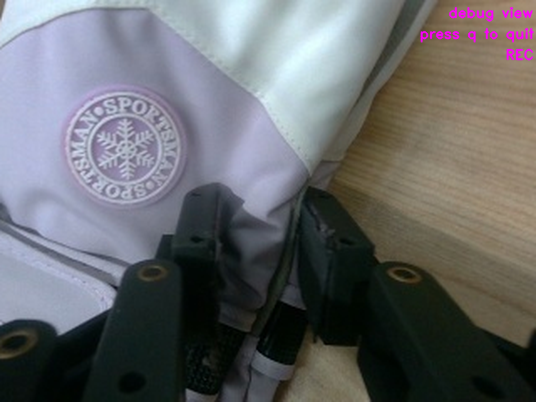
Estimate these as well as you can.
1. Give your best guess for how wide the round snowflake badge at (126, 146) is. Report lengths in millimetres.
31 mm
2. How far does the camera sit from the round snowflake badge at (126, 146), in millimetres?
95 mm
